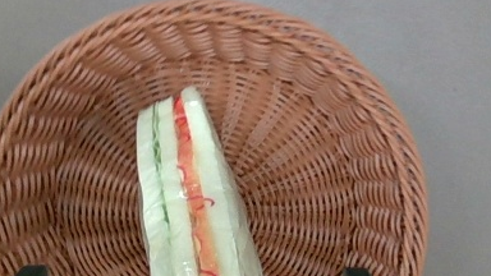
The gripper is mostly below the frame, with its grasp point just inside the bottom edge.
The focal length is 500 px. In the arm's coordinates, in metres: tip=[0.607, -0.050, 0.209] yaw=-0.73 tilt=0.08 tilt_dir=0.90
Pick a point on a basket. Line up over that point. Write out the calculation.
Basket: at (303, 212)
Where the gripper would land: (214, 191)
Offset right in the picture ≈ 0.061 m
Offset up in the picture ≈ -0.035 m
Picture right, in the arm's axes = (cos(yaw), sin(yaw)) = (cos(-0.73), sin(-0.73)) = (0.745, -0.667)
Picture up, in the arm's axes = (-sin(yaw), cos(yaw)) = (0.667, 0.745)
Move = offset right × picture right + offset up × picture up = 0.061 × (0.745, -0.667) + (-0.035) × (0.667, 0.745) = (0.022, -0.067) m
Target = tip + move = (0.607, -0.050) + (0.022, -0.067) = (0.629, -0.117) m
Distance to move = √(0.022² + (-0.067)²) = 0.071 m
Lined up before moving (within 0.02 m)? 0.071 ≥ 0.02, so no
